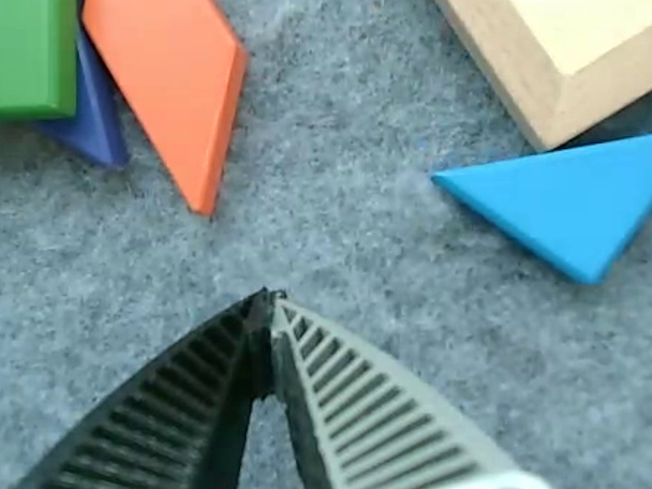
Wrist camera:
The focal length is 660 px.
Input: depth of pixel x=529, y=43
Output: 11.7 cm
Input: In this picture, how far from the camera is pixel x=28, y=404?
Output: 13.9 cm
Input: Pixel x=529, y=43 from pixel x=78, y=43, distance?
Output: 8.6 cm
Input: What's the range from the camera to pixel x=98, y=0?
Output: 12.9 cm
